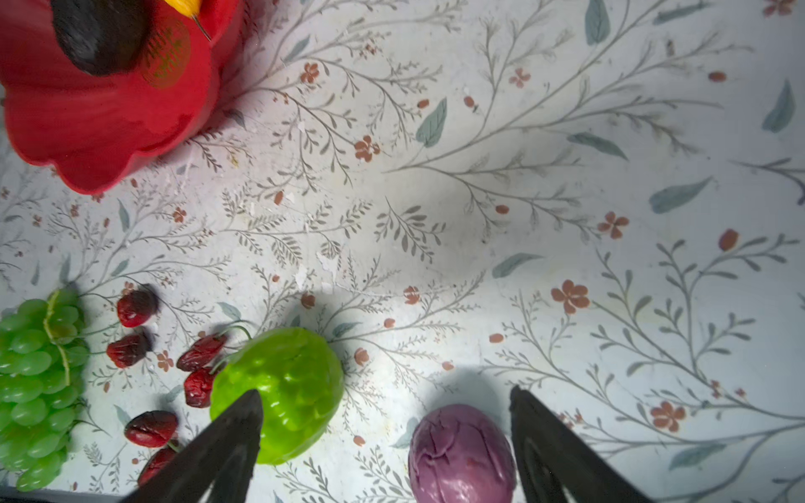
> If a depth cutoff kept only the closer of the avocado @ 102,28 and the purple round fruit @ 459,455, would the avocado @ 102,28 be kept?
no
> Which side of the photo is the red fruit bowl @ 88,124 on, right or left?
left
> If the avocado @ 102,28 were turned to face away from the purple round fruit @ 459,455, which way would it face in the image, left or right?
left
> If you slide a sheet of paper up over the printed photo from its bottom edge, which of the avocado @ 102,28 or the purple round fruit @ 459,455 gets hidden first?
the purple round fruit
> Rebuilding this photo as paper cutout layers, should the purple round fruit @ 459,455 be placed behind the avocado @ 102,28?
no
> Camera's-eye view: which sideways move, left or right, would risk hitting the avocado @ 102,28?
left
